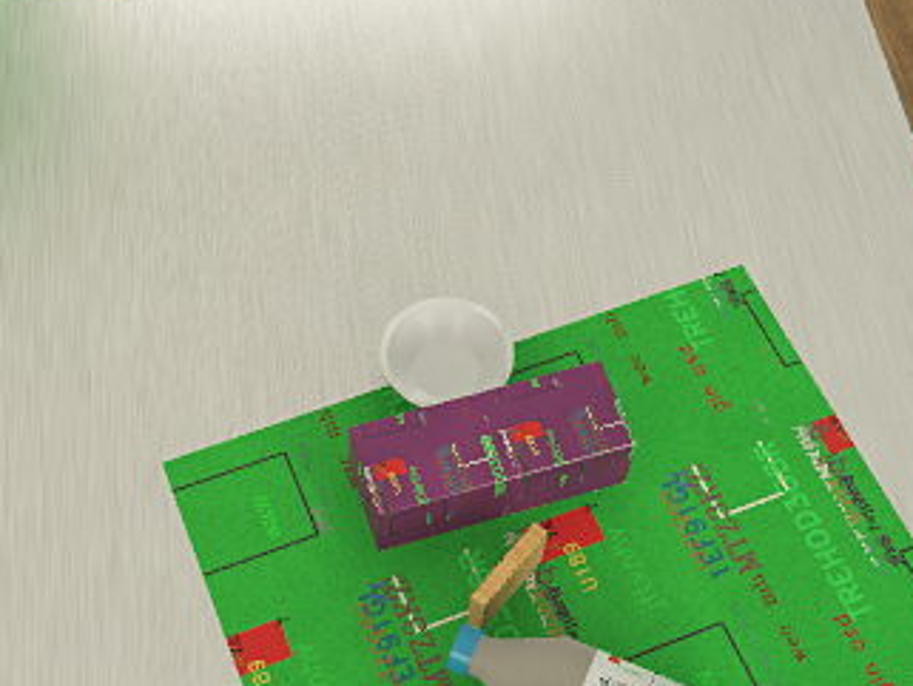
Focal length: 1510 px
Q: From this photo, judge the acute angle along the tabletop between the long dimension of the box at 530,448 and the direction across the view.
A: 18 deg
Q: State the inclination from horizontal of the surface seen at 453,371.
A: 0 deg
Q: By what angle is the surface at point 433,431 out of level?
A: 0 deg
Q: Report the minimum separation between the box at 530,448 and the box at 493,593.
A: 2.8 cm
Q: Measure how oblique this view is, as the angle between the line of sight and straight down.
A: 32 deg
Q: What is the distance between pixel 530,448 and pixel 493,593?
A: 10.0 cm
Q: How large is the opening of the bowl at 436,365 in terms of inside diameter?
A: 8.2 cm
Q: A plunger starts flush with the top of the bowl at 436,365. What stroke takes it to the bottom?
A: 2.2 cm
